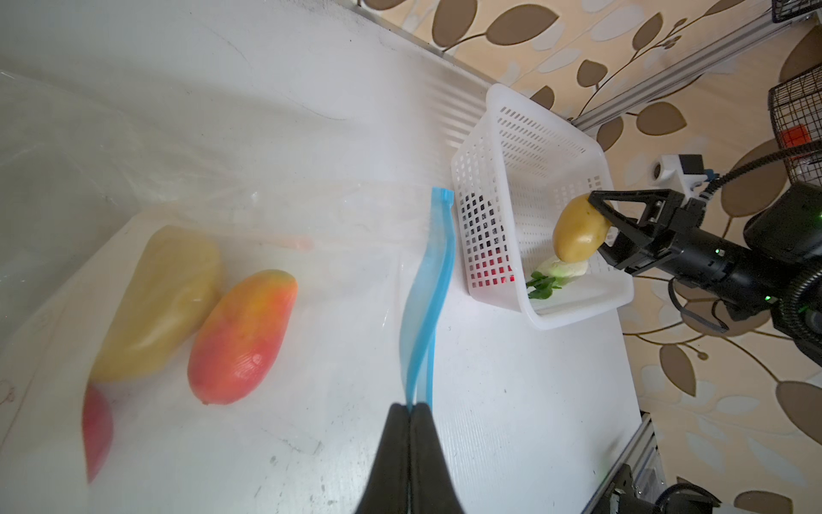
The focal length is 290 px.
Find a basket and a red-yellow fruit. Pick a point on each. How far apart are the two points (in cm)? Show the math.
Basket: pixel (526, 163), depth ≈ 49.3 cm
Red-yellow fruit: pixel (238, 343), depth ≈ 17.0 cm
Gap across the image ≈ 36.2 cm
Depth gap = 49.3 - 17.0 = 32.3 cm
Straight-line distance = √(gap across the image² + depth gap²) = √(36.2² + 32.3²) = 48.5 cm
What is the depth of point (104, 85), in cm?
20.1
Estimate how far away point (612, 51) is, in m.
0.56
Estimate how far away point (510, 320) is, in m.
0.44
